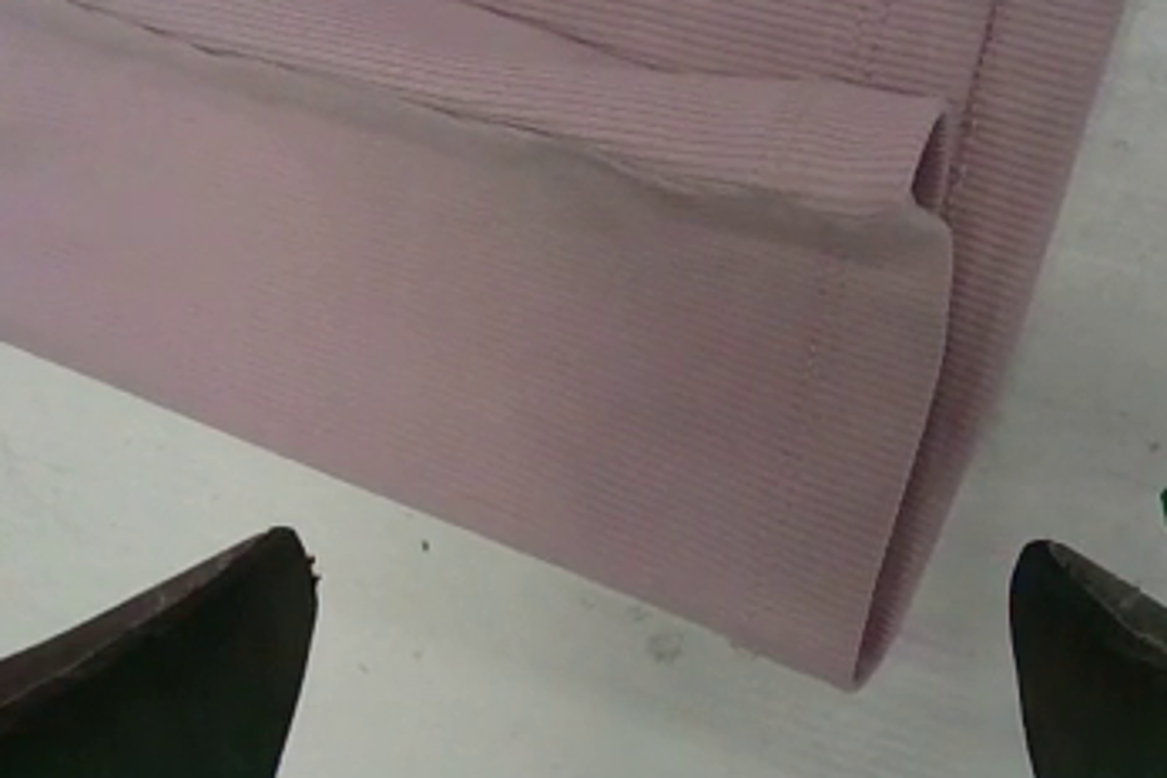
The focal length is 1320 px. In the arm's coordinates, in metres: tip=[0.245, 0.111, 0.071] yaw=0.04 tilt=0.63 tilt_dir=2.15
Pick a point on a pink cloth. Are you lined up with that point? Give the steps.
Pink cloth: at (467, 45)
Spot straight below the gripper: (806, 408)
Offset right in the picture ≈ -0.055 m
Offset up in the picture ≈ 0.052 m
Picture right, in the arm's axes = (cos(yaw), sin(yaw)) = (cos(0.04), sin(0.04)) = (0.999, 0.040)
Picture up, in the arm's axes = (-sin(yaw), cos(yaw)) = (-0.040, 0.999)
Move = offset right × picture right + offset up × picture up = -0.055 × (0.999, 0.040) + 0.052 × (-0.040, 0.999) = (-0.057, 0.050) m
New position = tip + move = (0.245, 0.111) + (-0.057, 0.050) = (0.188, 0.161) m
Length of the move = √((-0.057)² + 0.050²) = 0.076 m
Lined up (within 0.02 m)? 0.076 ≥ 0.02, so no
